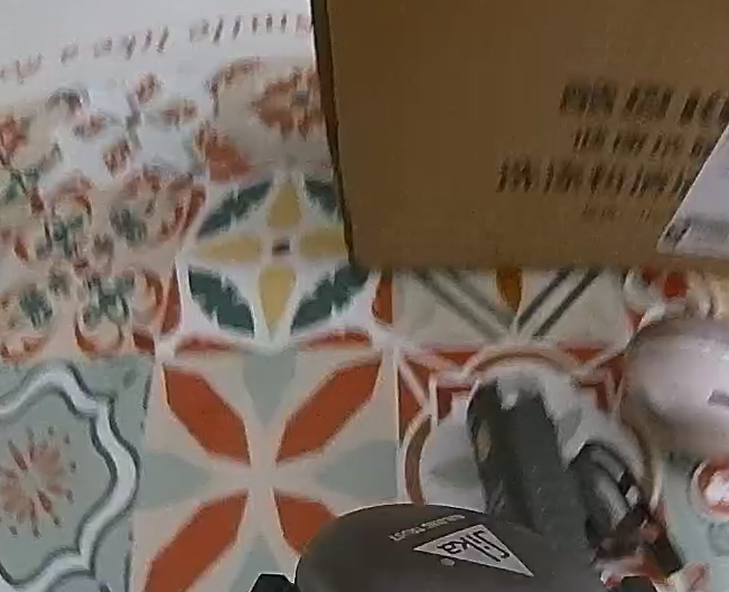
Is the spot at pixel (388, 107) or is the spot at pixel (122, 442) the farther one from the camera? the spot at pixel (122, 442)
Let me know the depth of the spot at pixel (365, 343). approx. 25.7 cm
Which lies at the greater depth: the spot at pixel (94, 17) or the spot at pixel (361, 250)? the spot at pixel (94, 17)
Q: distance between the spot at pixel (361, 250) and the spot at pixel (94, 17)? approx. 32.2 cm
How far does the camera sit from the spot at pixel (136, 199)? approx. 31.6 cm
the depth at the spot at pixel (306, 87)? approx. 35.5 cm
